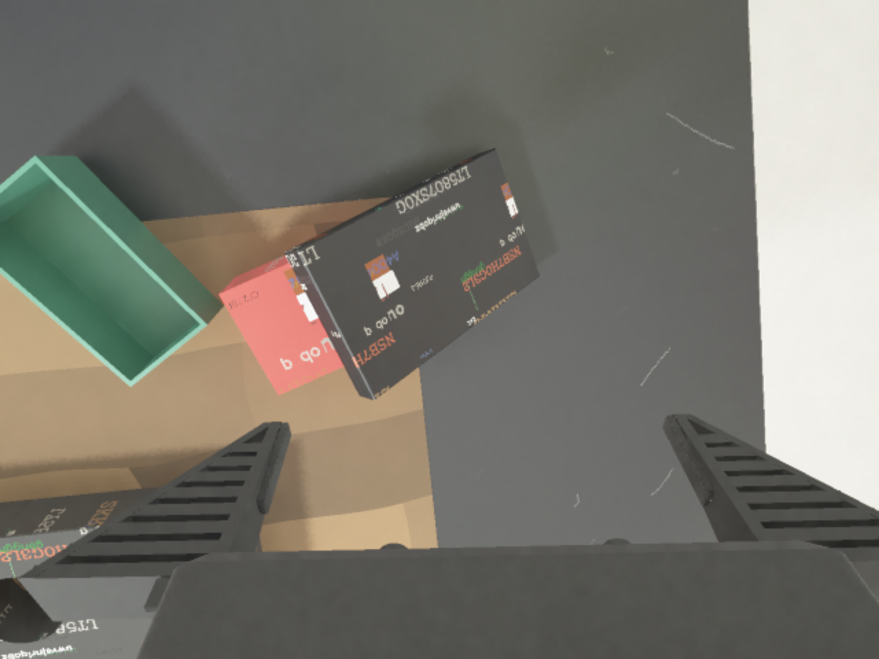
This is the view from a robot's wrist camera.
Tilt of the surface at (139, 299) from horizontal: 0°
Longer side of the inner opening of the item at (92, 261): 7cm
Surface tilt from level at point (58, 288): 90°
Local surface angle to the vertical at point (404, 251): 59°
